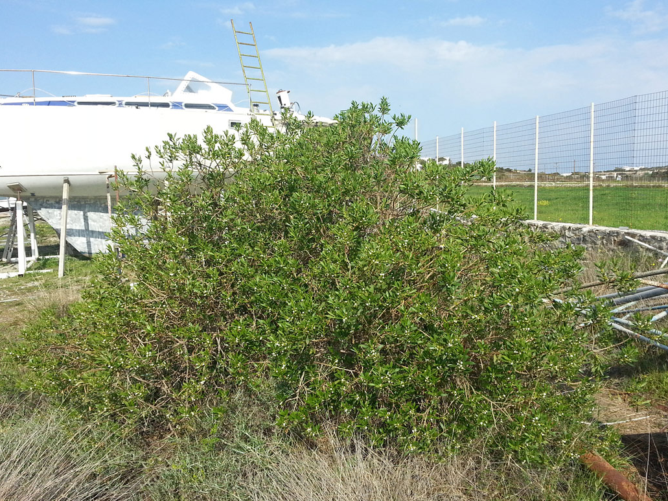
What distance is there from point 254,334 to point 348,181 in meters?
1.26

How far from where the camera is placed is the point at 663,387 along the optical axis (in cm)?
456

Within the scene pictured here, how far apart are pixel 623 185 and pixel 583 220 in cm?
137

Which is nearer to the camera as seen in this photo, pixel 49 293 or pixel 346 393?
pixel 346 393

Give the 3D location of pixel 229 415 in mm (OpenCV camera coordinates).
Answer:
(-769, 1213, 3911)

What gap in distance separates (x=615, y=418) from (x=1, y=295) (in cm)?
990

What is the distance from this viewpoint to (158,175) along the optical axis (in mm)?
12787

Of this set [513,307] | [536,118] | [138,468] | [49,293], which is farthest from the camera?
[536,118]

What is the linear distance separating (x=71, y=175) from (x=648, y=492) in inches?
479

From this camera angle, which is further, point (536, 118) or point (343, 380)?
point (536, 118)

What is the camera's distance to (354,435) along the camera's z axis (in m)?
3.39

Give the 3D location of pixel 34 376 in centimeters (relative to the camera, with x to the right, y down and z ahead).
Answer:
(-235, 99, 415)

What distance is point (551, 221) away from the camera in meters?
9.99

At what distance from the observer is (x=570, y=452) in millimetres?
3106

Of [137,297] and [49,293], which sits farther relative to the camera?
[49,293]

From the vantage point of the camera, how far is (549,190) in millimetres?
10197

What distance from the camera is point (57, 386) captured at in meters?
3.96

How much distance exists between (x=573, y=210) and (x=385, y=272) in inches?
324

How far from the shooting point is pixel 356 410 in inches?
136

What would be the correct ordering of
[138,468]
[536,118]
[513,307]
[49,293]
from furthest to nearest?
[536,118] → [49,293] → [138,468] → [513,307]

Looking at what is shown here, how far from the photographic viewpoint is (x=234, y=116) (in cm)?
1311

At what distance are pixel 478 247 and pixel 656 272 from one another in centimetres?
157

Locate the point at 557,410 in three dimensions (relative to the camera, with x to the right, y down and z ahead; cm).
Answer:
(127, 91, 302)
